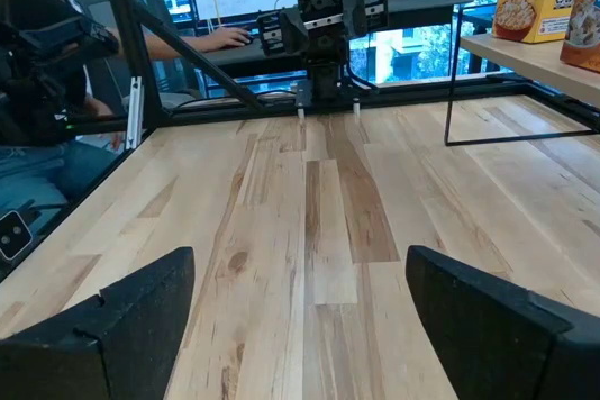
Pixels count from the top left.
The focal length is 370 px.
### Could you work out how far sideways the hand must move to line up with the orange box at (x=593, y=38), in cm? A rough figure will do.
right: 22

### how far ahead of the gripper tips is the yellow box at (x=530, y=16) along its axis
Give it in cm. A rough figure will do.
31

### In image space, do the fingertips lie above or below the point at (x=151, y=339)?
above

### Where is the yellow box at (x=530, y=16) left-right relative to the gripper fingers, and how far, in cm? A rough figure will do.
right: 25

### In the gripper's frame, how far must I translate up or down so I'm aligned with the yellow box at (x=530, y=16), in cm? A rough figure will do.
up: 10

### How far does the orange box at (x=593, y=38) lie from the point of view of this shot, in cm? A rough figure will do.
26

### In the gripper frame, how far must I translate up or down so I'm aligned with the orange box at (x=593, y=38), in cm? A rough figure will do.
up: 7

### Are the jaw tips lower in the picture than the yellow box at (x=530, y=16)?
yes

